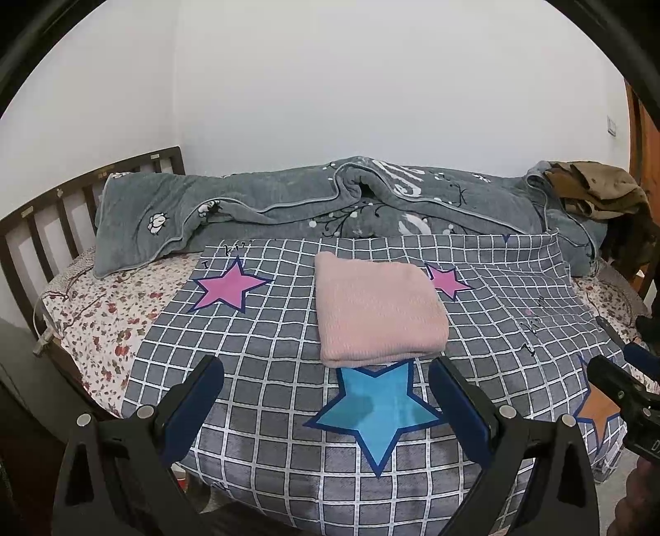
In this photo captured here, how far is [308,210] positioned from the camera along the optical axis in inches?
25.65

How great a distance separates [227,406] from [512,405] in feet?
1.284

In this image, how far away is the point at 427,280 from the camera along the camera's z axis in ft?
1.451

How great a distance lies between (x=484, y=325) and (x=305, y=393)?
32.9 cm

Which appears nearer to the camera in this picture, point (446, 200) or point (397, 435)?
point (397, 435)

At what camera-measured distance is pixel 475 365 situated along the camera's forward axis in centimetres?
31.4

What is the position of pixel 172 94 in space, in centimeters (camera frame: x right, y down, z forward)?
(-75.3, -94.2, 79.8)

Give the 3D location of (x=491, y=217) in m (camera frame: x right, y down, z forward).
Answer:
(0.463, -0.194, 0.583)

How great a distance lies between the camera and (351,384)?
1.025 ft

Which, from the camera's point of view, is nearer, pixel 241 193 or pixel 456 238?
pixel 456 238

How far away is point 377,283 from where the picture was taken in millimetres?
436

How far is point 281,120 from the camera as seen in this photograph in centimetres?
87.9

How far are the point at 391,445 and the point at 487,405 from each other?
0.776 ft

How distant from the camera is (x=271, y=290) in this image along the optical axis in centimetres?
50.0

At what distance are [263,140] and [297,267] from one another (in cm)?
72.0

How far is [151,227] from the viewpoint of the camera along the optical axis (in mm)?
620

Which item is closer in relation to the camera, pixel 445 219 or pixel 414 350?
pixel 414 350
